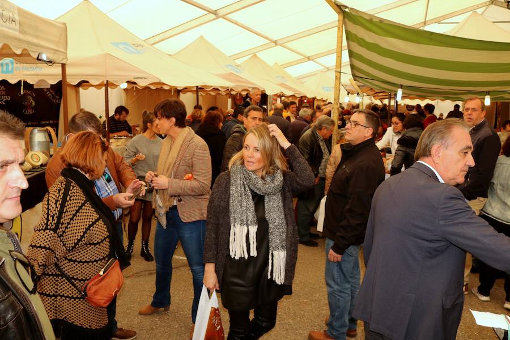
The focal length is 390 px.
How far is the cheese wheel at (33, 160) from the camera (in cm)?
389.3
